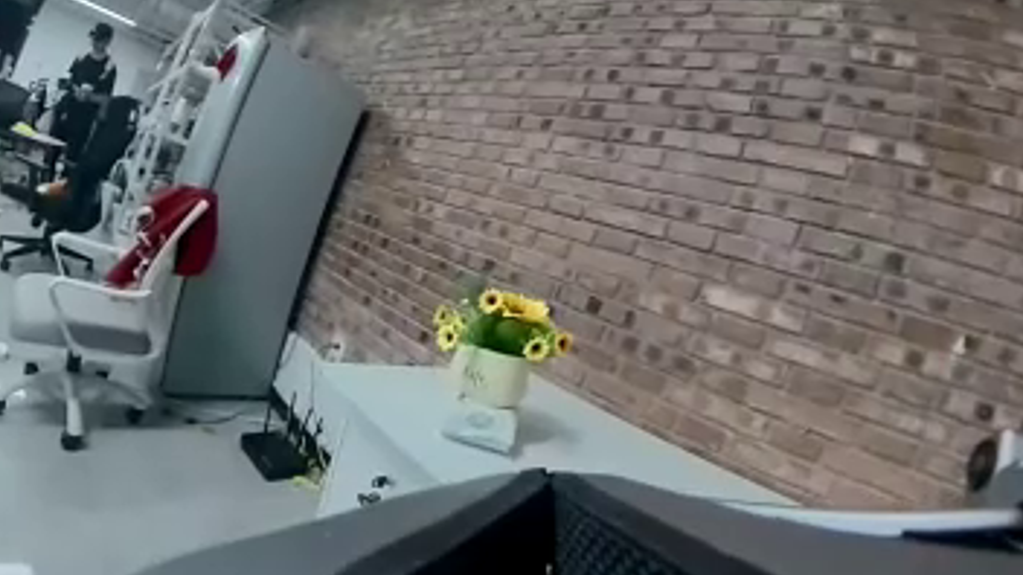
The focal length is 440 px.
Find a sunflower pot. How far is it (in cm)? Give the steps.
Pixel: (495, 378)
Endpoints: (450, 368), (524, 387)
Span in the image = √((524 - 450)² + (387 - 368)²) = 76 px
Actual span ≈ 11.6 cm
Distance = focal length × actual span / span in the image = 440 × 11.6 / 76 = 67.2 cm
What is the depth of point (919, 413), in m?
0.674
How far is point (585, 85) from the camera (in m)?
1.274
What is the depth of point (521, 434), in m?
0.713
